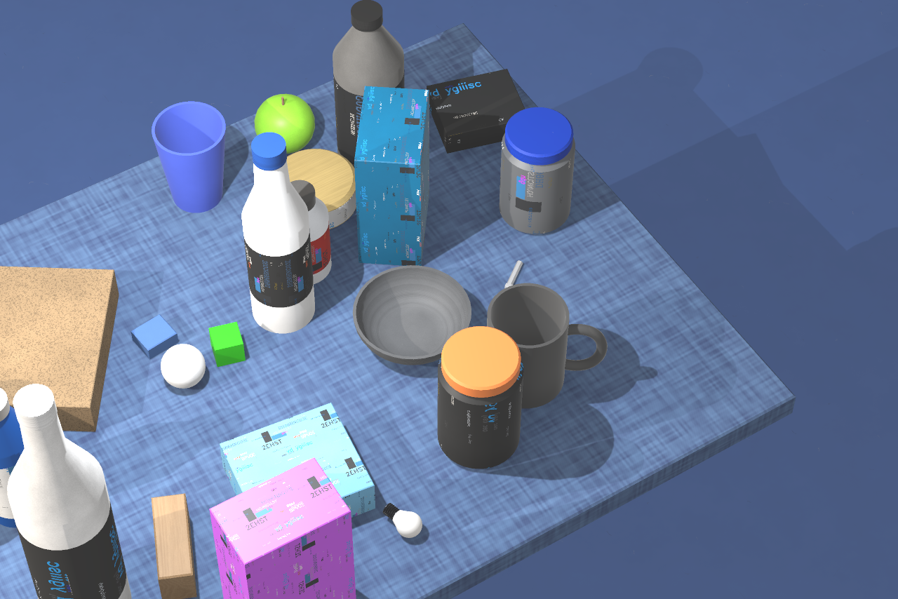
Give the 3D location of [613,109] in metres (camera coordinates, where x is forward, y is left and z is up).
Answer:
(2.966, -0.237, 0.275)

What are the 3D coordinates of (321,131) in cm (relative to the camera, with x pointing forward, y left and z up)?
(210.0, 13.0, 17.2)

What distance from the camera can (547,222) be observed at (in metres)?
2.000

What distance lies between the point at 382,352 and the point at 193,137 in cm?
31.4

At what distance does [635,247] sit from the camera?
6.590 ft

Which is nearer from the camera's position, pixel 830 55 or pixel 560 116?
pixel 560 116

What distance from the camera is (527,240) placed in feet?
6.603

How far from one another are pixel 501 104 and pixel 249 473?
51.0 centimetres

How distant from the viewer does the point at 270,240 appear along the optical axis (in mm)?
1833

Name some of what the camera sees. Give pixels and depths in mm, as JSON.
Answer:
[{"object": "cube", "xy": [226, 344], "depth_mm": 1899}, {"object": "jar", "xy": [480, 397], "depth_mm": 1759}]

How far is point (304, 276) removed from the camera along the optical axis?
74.44 inches

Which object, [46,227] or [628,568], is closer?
[46,227]

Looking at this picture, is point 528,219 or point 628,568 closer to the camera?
point 528,219

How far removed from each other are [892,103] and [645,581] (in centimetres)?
89.2

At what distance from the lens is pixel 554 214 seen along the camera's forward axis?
199.5cm

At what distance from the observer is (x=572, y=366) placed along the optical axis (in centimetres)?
188.8

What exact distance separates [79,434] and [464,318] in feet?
1.215

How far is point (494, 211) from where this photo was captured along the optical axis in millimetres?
2036
